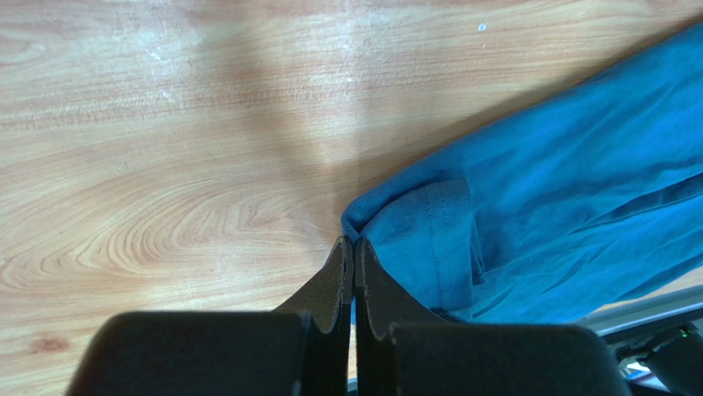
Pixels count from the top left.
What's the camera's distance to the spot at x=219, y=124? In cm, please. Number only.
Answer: 13.4
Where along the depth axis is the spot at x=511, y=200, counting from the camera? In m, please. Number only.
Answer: 0.192
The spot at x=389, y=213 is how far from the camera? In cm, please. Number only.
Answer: 16.0
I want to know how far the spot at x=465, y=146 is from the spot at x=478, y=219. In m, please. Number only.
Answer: 0.049
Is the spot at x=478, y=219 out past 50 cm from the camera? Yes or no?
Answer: no
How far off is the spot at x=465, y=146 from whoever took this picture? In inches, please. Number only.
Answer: 6.4
